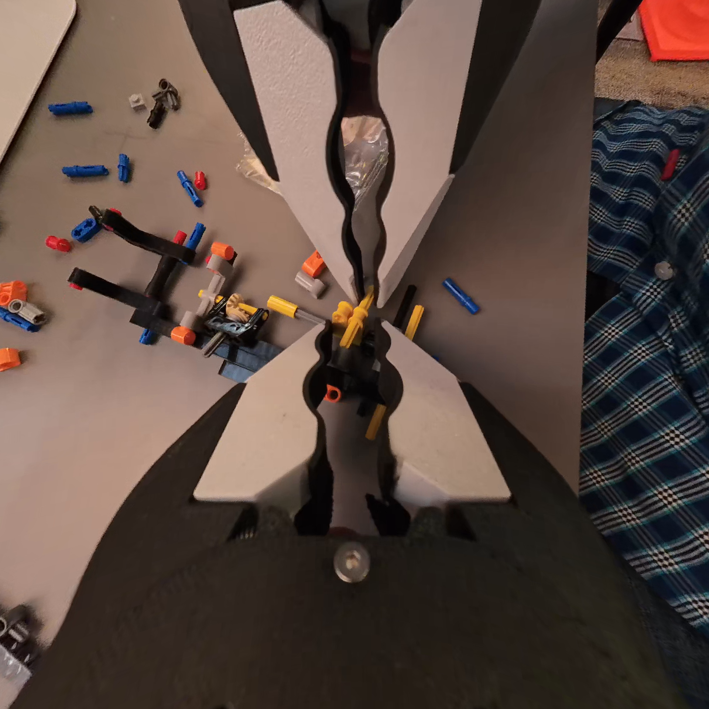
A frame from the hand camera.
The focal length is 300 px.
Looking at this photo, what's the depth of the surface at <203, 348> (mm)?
149
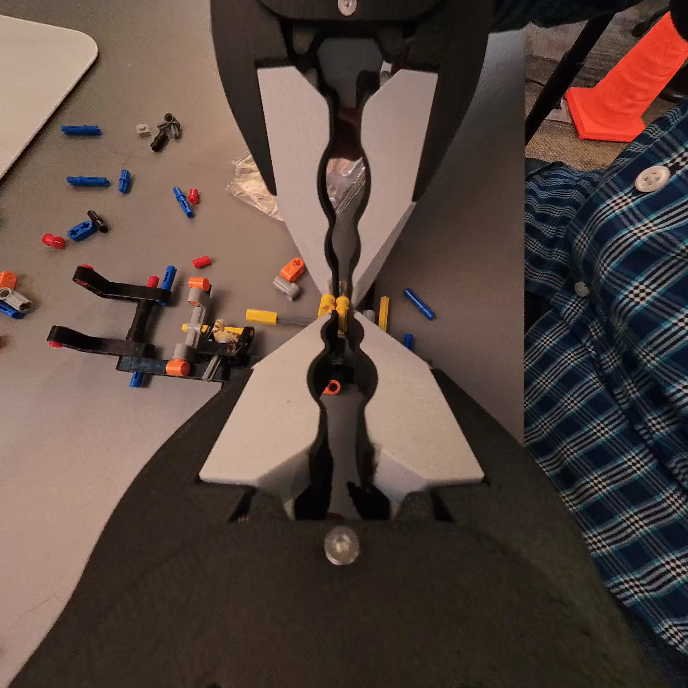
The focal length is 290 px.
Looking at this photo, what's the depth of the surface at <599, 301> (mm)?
167
